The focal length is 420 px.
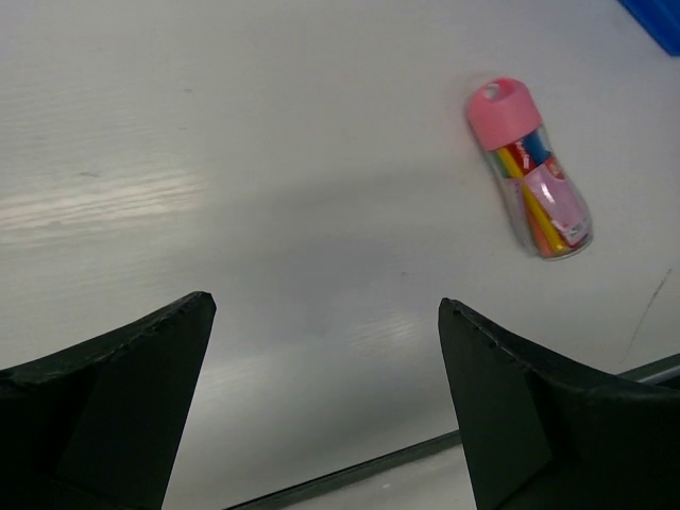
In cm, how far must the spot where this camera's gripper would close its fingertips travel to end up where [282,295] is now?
13.8

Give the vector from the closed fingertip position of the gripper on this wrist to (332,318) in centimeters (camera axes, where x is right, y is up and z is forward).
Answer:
(0.0, -2.5, 14.5)

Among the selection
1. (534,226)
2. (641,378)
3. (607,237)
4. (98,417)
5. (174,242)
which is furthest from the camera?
(641,378)

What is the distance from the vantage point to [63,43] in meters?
0.23

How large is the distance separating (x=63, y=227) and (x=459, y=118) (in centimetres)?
27.1

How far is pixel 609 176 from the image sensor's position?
347mm

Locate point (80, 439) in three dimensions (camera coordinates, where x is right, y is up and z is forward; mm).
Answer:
(-48, -33, 76)

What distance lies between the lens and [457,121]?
304mm

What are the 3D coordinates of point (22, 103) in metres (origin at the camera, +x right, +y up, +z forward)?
(-0.177, 0.086, 0.230)

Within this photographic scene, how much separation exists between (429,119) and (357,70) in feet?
0.20

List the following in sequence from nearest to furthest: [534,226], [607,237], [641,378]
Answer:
[534,226], [607,237], [641,378]

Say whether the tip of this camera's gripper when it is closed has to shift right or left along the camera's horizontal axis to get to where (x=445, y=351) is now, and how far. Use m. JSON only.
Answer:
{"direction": "right", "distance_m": 0.041}

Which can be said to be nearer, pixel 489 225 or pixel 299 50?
pixel 299 50

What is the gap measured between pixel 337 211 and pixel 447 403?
176 millimetres

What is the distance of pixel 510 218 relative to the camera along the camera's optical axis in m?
0.33

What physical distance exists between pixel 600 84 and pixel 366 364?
0.29 meters

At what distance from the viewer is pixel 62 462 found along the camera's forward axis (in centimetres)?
7.1

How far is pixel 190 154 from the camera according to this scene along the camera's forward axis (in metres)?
0.26

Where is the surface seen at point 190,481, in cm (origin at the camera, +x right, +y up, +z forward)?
(-10.2, -15.2, 28.1)

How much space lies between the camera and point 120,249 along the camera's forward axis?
0.25 meters

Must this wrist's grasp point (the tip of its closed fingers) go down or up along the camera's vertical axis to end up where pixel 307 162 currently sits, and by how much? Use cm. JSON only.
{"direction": "up", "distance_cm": 8.1}

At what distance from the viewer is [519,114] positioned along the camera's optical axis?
27.4 cm

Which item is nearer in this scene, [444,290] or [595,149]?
[444,290]

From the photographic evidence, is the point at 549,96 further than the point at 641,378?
No

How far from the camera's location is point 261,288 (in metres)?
0.28

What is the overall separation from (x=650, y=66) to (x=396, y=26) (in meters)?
0.23

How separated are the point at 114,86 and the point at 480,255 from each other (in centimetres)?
27.2
